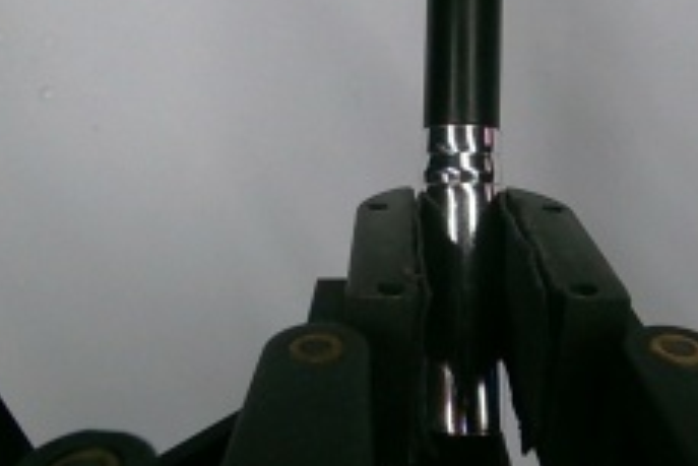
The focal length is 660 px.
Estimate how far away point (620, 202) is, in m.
0.180
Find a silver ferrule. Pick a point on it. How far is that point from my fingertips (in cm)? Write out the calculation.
Where the fingertips would meet: pixel (453, 257), depth: about 11.2 cm
Silver ferrule: pixel (461, 391), depth: about 8.8 cm
Ahead = object depth - fingertip depth = 8.8 - 11.2 = -2.4 cm
Right of the fingertips: about -0.1 cm
Down from the fingertips: about 1.6 cm
Total distance = sqrt(ahead^2 + right^2 + down^2) = sqrt((-2.4)^2 + (-0.1)^2 + 1.6^2) = 2.9 cm
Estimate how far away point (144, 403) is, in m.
0.181
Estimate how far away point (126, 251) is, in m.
0.184
